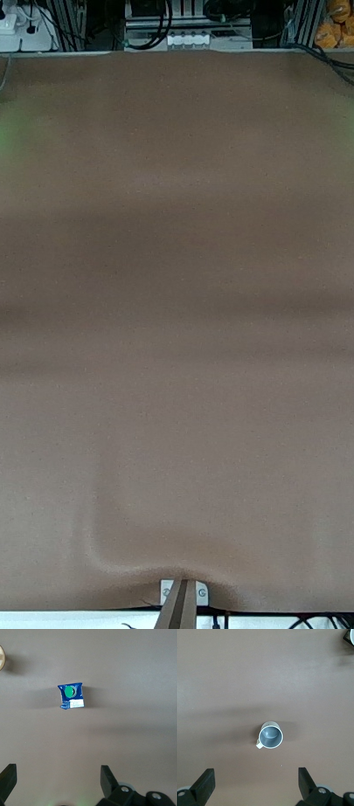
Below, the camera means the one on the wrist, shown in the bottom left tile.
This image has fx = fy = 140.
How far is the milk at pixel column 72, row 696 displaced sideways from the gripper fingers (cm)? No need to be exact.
2 right

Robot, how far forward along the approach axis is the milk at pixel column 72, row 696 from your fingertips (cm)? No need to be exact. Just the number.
24

